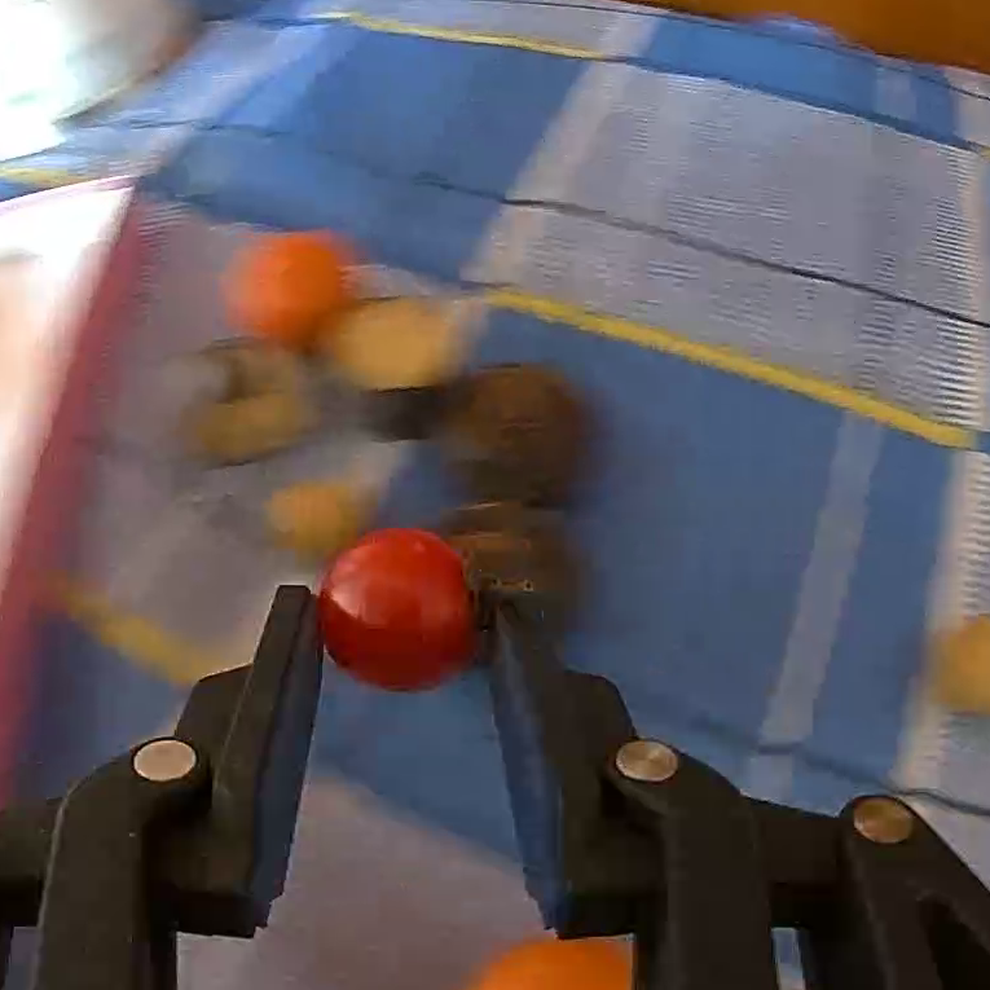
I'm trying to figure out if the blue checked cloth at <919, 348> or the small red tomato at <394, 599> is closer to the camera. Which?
small red tomato
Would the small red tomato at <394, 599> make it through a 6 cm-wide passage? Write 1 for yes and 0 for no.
1
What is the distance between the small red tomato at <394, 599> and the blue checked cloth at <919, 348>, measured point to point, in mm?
203
